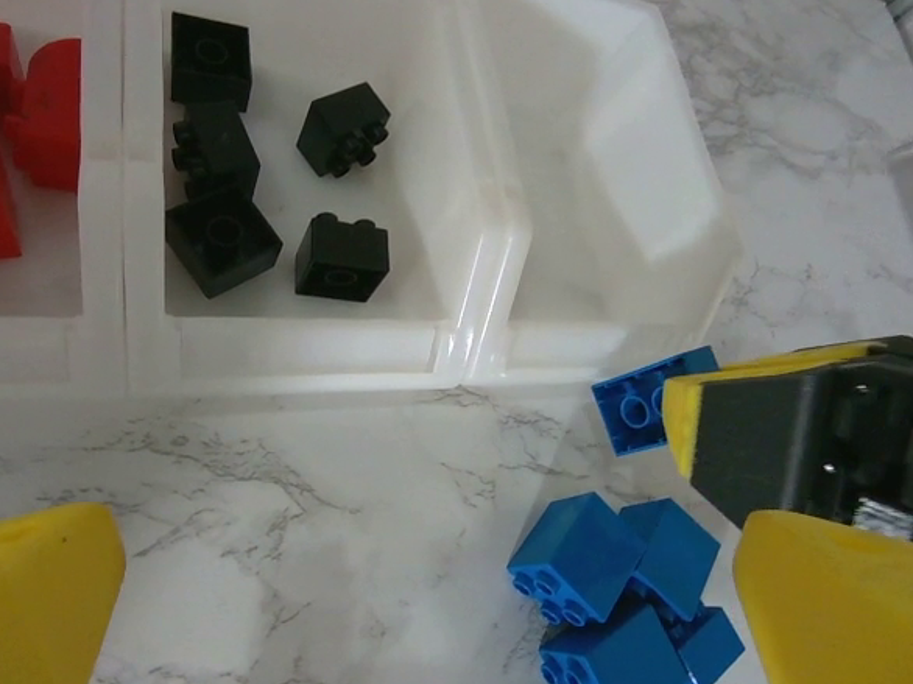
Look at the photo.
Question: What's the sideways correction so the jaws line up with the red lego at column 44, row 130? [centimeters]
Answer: left: 13.4 centimeters

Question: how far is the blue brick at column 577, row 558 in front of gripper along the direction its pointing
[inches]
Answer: 3.8 inches

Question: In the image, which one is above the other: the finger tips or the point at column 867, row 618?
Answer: the finger tips

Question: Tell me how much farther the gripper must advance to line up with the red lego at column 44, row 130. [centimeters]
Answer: 14.9 centimeters

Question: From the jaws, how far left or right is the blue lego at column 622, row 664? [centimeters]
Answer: right: 7.2 centimeters

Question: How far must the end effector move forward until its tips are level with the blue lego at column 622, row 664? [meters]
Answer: 0.071 meters

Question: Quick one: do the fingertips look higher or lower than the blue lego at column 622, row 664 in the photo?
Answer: higher

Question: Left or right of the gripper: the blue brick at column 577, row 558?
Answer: right

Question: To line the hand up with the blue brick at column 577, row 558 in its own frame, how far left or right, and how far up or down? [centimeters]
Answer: right: 5.7 centimeters; down: 11.2 centimeters

